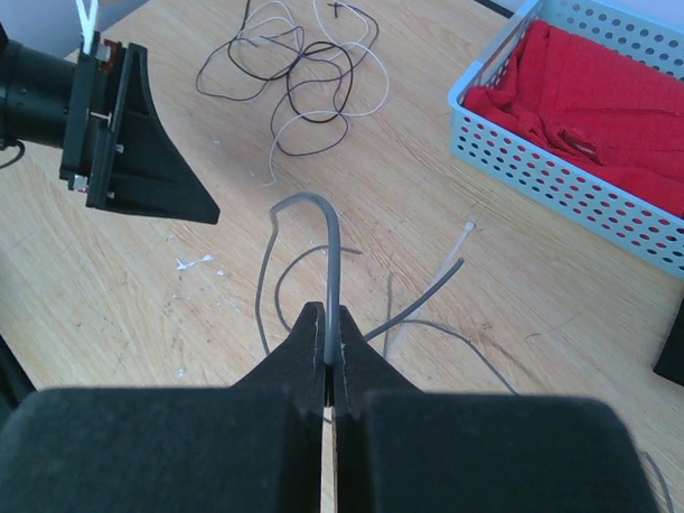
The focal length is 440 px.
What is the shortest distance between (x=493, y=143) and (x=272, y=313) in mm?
275

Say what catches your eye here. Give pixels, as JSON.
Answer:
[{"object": "pale translucent zip tie", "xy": [457, 249]}]

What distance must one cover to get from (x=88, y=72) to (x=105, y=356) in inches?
11.52

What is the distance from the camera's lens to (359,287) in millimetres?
444

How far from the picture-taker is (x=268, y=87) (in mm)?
562

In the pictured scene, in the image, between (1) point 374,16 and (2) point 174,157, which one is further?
(1) point 374,16

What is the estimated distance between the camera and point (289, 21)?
0.607 metres

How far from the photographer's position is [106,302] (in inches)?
18.15

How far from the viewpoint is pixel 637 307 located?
1.349 ft

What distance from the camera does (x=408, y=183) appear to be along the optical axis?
19.22 inches

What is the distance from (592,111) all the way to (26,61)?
48.7 cm

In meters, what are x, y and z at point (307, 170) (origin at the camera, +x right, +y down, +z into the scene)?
(-0.040, -0.098, 0.506)

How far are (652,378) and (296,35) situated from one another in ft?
1.868

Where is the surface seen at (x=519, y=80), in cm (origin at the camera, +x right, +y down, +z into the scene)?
(19.7, -19.5, 48.4)

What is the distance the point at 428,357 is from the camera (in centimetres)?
41.0

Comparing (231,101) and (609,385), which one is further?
(231,101)

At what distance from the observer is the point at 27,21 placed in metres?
0.613

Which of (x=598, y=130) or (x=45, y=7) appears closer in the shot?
(x=598, y=130)
